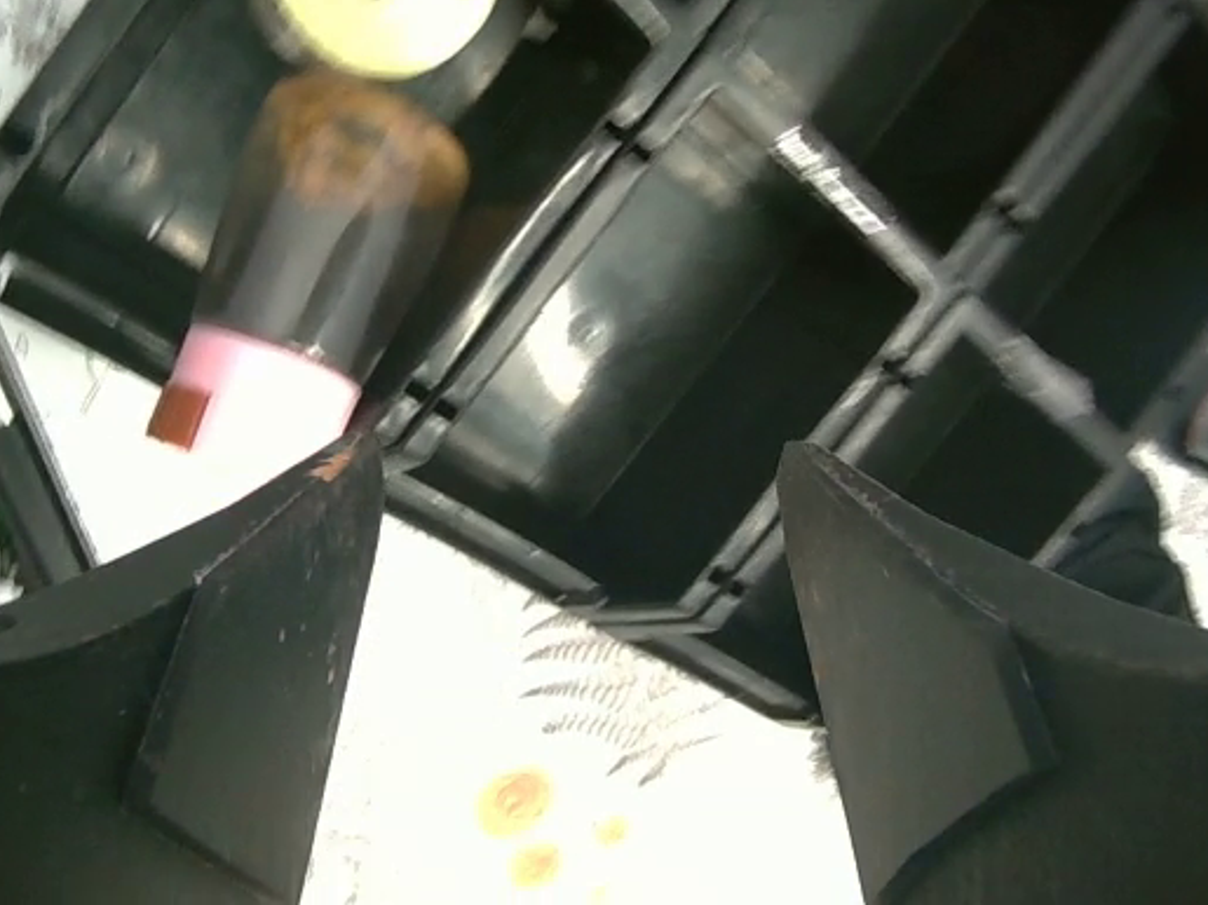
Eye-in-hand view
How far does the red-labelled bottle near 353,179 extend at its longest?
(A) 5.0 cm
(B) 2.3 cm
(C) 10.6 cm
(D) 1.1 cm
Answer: (C) 10.6 cm
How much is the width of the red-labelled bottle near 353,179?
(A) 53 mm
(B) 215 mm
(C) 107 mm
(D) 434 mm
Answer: (A) 53 mm
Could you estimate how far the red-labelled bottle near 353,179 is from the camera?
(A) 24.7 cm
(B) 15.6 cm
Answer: (A) 24.7 cm
